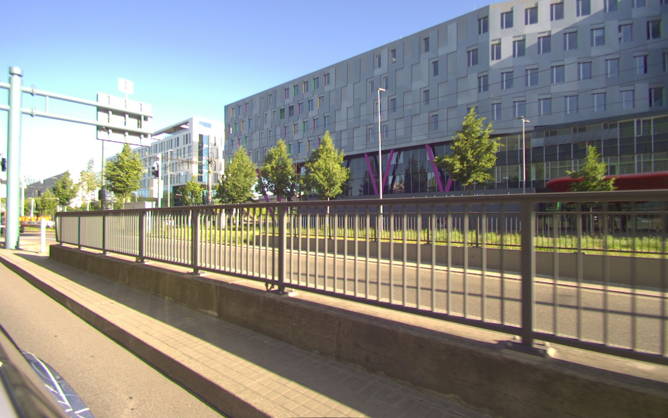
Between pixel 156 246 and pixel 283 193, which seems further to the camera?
pixel 283 193

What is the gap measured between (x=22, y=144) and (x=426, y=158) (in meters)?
45.4

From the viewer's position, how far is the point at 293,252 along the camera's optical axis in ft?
46.5

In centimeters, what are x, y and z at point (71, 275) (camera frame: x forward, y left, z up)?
(802, 594, -151)

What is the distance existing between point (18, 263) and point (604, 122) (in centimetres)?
4819

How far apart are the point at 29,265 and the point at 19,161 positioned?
8.37 metres

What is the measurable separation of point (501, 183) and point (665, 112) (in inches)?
633

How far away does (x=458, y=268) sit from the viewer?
32.4 feet

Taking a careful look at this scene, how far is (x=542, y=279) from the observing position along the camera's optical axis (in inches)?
329

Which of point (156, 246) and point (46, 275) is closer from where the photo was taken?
point (156, 246)

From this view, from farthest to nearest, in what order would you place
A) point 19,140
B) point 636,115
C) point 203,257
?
point 636,115, point 19,140, point 203,257

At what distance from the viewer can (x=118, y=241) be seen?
285 inches

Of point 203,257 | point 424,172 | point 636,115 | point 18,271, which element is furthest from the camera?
point 424,172

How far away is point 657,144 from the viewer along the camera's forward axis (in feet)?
113

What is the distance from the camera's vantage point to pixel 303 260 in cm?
1203

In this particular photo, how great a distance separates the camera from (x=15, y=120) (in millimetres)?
14891

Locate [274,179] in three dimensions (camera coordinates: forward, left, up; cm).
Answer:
(5030, 785, 402)

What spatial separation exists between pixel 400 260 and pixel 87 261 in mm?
8791

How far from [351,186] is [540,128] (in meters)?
29.0

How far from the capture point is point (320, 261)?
1178 centimetres

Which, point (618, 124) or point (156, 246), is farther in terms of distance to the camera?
point (618, 124)

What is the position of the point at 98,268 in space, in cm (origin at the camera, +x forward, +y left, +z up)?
(757, 502, -128)

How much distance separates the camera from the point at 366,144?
5642 centimetres
